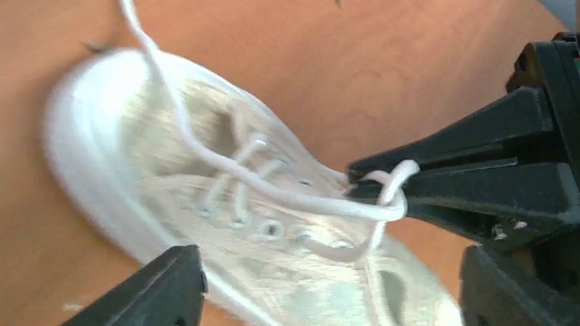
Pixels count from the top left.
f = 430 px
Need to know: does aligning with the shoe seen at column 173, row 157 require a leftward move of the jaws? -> yes
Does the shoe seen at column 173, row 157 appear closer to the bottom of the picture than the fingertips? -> No.
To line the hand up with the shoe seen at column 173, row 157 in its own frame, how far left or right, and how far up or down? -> Move the gripper 7.4 cm to the left and 2.9 cm down.
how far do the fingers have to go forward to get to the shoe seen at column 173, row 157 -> 10.1 cm along the approach axis.
